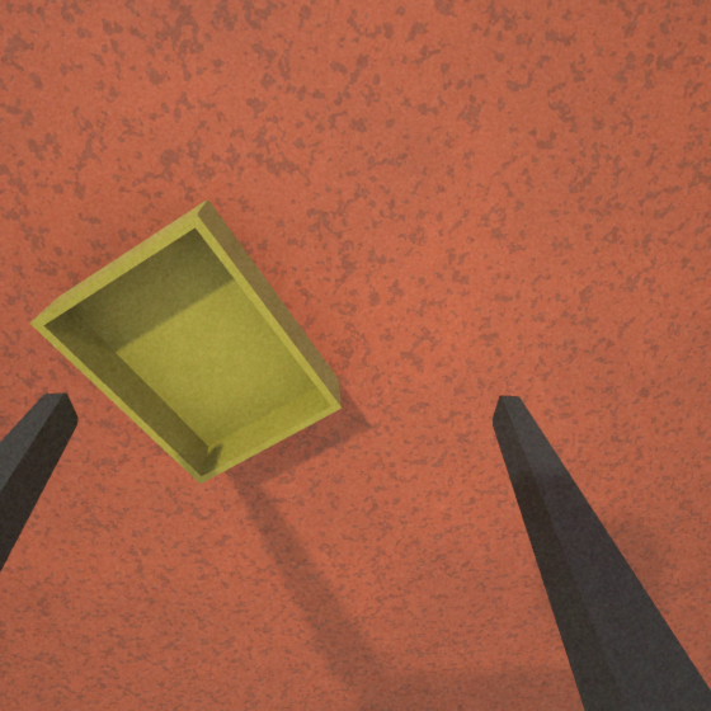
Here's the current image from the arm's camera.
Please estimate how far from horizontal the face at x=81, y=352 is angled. about 89 deg
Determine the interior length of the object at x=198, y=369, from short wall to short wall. about 6.9 cm
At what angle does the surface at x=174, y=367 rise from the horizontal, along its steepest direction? about 0 deg
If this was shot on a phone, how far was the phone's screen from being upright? about 60 deg
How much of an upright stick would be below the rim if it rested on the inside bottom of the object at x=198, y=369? about 1.6 cm
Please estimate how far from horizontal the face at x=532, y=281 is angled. about 0 deg
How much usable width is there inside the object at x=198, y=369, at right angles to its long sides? about 5.2 cm
